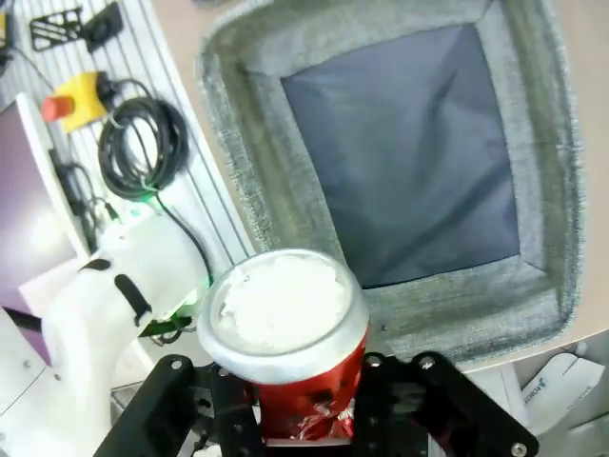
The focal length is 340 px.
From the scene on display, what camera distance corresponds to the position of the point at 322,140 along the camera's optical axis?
0.273 meters

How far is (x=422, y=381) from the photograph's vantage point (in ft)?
0.318

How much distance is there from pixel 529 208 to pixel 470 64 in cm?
12.9

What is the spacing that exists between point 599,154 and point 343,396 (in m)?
0.310

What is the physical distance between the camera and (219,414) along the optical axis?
8.0 cm

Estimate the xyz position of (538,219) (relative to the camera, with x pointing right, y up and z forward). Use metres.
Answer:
(0.201, 0.013, 0.251)

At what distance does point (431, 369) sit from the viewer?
99mm

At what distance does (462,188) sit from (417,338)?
13.1 centimetres

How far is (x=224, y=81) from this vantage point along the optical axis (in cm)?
20.7

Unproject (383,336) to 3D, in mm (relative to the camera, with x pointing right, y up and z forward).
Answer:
(70, -91, 296)

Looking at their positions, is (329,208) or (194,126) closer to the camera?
(329,208)

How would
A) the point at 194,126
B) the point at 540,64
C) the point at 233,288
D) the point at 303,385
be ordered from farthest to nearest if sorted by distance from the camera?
the point at 194,126, the point at 540,64, the point at 233,288, the point at 303,385

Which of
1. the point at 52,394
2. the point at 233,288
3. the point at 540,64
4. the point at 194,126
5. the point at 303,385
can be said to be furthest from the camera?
the point at 194,126

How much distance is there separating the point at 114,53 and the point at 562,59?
1.822 ft

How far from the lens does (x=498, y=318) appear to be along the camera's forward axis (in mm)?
249

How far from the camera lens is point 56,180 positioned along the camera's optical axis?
0.498 metres

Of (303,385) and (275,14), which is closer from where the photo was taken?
(303,385)

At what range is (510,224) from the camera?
263 mm

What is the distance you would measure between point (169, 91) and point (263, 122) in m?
0.247

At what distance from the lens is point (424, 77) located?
23.3 cm

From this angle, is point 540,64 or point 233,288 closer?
point 233,288

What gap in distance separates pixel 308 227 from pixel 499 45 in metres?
0.221

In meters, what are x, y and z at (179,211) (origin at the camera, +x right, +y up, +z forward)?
(-0.190, 0.035, 0.500)
